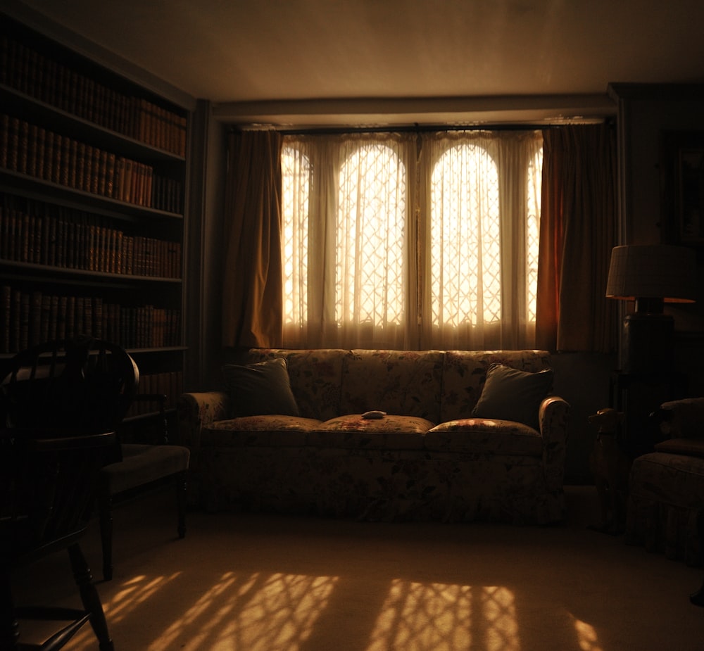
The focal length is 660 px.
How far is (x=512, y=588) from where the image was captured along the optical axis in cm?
250

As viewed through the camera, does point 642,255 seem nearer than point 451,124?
Yes

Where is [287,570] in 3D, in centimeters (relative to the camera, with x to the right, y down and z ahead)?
(-26, 99, 268)

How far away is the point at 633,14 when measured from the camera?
3148 millimetres

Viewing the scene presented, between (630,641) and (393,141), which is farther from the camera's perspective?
(393,141)

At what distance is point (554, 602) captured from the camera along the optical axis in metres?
2.36

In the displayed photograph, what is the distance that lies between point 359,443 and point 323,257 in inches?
62.9

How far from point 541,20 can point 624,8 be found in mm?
373

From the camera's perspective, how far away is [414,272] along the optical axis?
4.53 metres

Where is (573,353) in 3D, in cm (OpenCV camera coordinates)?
(147, 19, 440)

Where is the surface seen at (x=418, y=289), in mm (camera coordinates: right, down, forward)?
(458, -247, 4562)

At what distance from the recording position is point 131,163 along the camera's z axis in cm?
394

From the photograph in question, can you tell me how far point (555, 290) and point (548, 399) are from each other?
1.15m

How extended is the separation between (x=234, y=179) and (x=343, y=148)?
2.69 ft

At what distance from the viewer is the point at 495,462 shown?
3389 millimetres

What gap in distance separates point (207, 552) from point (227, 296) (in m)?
2.14

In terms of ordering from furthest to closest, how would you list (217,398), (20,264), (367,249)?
(367,249) → (217,398) → (20,264)

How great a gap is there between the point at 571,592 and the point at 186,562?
154 cm

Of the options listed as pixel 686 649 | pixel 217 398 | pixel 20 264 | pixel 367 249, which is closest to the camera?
pixel 686 649

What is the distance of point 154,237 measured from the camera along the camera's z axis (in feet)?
14.6

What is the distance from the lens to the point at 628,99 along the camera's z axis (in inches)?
163

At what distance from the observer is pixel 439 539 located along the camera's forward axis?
313 cm

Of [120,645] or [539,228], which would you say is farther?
[539,228]
